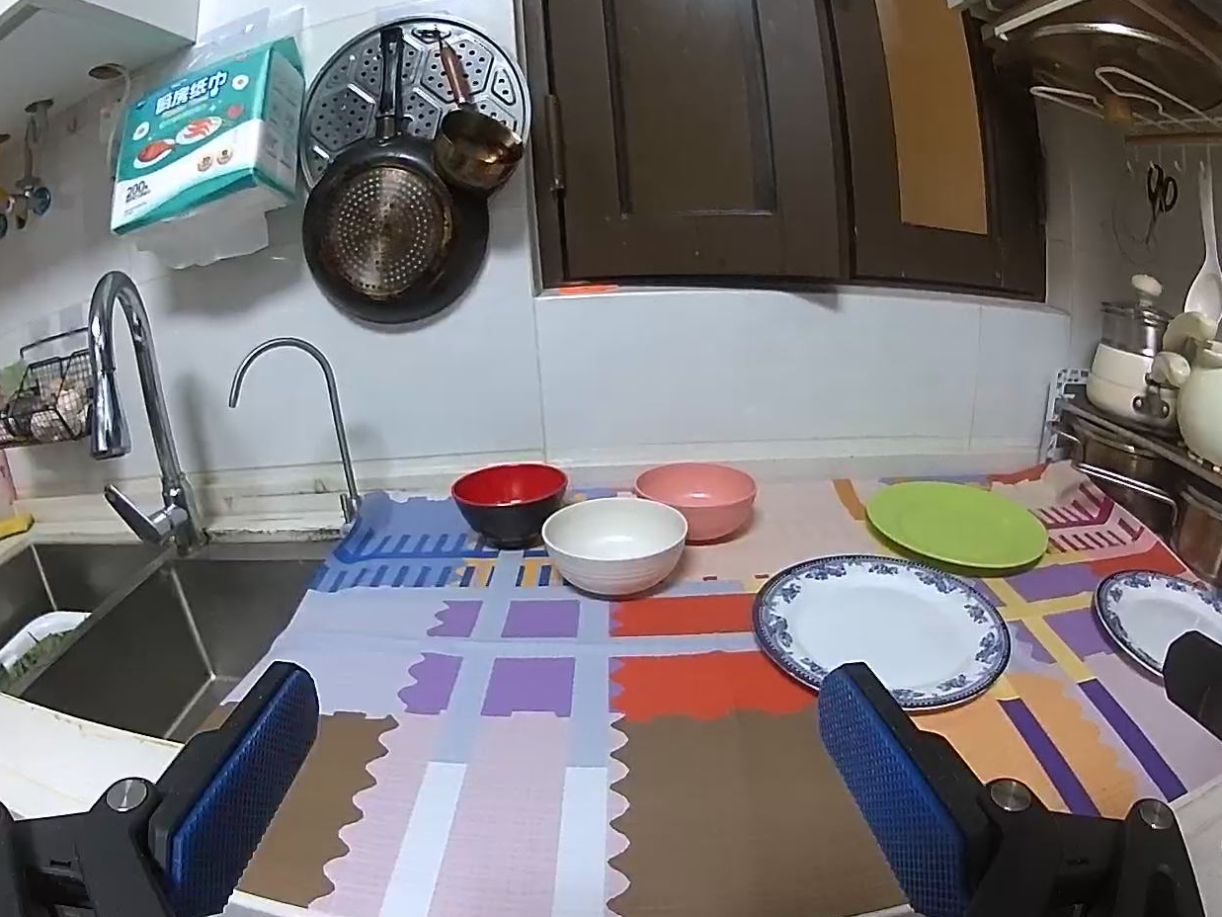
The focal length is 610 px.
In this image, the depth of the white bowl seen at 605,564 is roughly 48.4 centimetres.
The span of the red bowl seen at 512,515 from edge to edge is 9.9 centimetres.
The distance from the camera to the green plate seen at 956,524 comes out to 59.0 centimetres.
